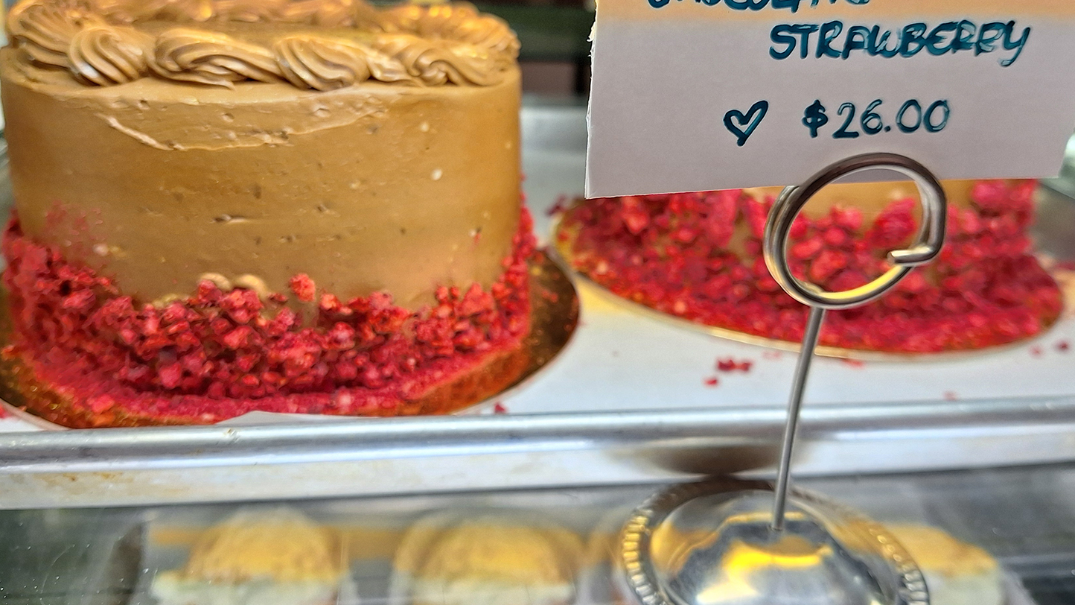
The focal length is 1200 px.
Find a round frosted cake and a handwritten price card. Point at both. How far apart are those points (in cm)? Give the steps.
Round frosted cake: at (264, 202), depth ~ 34.9 cm
Handwritten price card: at (847, 30), depth ~ 27.0 cm
Gap across the image ~ 15.6 cm
Depth gap = 34.9 - 27.0 = 7.9 cm
Total distance = sqrt(gap across the image**2 + depth gap**2) = sqrt(15.6**2 + 7.9**2) = 17.5 cm
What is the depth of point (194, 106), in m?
0.339
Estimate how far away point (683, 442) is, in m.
0.338
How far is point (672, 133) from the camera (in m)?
0.268
